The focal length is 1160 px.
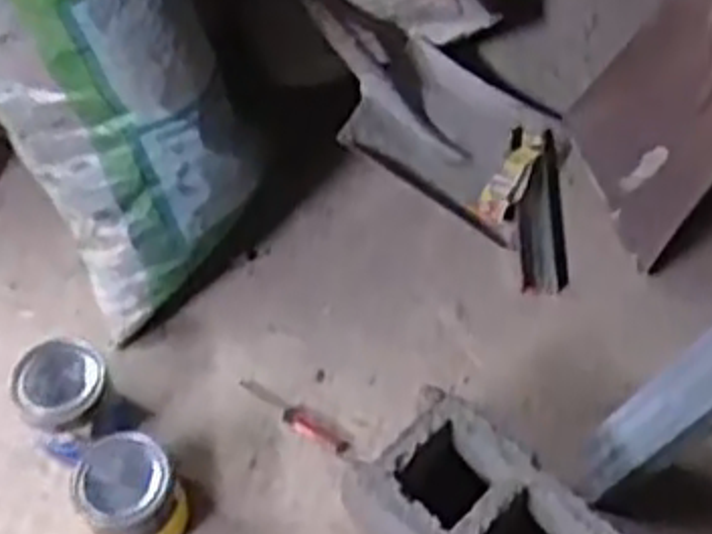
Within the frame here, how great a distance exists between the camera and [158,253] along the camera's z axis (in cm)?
146.6

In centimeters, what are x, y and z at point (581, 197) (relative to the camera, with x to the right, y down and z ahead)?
(30.9, -9.5, 157.5)

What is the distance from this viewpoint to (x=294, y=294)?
4.992 ft

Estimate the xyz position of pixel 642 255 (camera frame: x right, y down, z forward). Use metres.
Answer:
(0.377, -0.014, 1.512)

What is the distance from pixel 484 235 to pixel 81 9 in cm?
59.6

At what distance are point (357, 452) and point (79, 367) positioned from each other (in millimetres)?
335

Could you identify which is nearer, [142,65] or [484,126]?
[142,65]

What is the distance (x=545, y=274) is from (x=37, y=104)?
2.173 ft

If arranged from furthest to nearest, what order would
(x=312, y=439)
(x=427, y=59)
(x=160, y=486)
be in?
(x=427, y=59), (x=312, y=439), (x=160, y=486)

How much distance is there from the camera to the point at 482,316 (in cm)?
150.9

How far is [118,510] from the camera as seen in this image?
1290 millimetres

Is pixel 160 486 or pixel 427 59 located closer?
pixel 160 486

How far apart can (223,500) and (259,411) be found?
115 millimetres

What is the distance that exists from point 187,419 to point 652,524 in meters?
0.561

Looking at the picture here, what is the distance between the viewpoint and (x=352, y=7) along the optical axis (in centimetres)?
160.5

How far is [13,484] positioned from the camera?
142.8cm

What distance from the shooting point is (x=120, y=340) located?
1504 mm

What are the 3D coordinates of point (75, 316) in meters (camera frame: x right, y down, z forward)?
(-0.349, 0.059, 1.529)

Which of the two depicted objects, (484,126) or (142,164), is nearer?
(142,164)

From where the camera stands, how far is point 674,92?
57.87 inches

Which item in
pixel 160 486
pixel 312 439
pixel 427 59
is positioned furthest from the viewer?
pixel 427 59

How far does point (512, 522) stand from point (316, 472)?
29.7 centimetres

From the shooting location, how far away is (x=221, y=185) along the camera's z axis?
1.446 m
